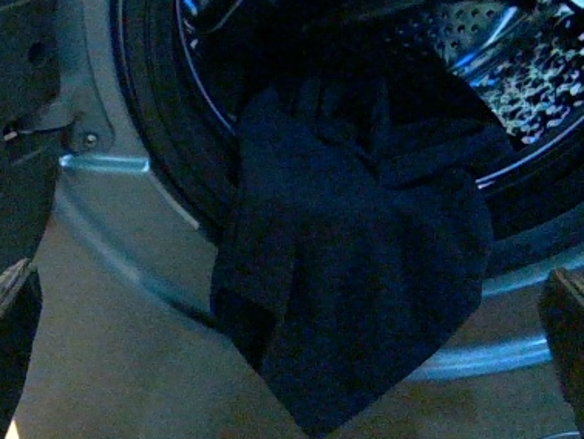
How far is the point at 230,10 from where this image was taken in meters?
0.73

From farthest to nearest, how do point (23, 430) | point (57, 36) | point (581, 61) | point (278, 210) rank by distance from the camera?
point (581, 61) > point (23, 430) > point (278, 210) > point (57, 36)

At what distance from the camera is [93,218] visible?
1.289 ft

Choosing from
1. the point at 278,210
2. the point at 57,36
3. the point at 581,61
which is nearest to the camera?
the point at 57,36

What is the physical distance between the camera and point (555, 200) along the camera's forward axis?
1.488ft

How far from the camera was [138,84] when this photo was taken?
347 millimetres

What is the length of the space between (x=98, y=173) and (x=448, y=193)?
9.95 inches

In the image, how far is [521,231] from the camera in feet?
1.49

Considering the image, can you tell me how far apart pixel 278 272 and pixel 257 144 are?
106mm

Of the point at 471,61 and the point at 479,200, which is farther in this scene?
the point at 471,61

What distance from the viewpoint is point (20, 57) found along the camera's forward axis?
10.91 inches

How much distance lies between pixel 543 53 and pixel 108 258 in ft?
1.92

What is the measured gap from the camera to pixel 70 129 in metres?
0.35

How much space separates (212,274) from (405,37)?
492mm

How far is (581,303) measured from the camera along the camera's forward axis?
94mm

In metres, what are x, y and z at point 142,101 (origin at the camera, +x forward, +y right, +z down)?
(0.355, -0.088, -0.070)

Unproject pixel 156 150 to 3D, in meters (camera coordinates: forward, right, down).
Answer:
(0.375, -0.084, -0.043)

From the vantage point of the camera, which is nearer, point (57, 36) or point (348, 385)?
point (57, 36)

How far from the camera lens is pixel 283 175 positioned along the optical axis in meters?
0.44

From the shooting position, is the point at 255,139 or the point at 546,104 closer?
the point at 255,139

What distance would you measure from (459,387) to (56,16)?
38.2 cm

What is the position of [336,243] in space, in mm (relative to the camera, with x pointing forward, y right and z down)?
(432, 29, 16)

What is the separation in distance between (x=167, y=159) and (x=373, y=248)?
0.15 metres
